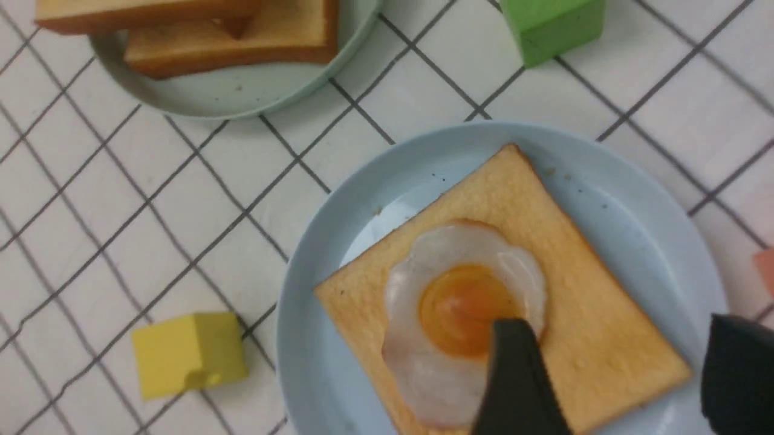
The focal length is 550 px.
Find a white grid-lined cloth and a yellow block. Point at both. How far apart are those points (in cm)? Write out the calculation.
White grid-lined cloth: at (159, 206), depth ≈ 30.1 cm
Yellow block: at (189, 357), depth ≈ 24.8 cm
Offset across the image ≈ 7.9 cm
Depth offset = 30.1 - 24.8 = 5.3 cm
Straight-line distance = √(offset across the image² + depth offset²) = √(7.9² + 5.3²) = 9.5 cm
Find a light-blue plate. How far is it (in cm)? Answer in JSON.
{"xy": [635, 225], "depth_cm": 22.9}
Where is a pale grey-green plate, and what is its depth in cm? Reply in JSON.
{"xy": [240, 91], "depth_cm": 29.1}
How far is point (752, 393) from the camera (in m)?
0.088
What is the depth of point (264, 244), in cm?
28.1
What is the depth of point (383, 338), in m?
0.242
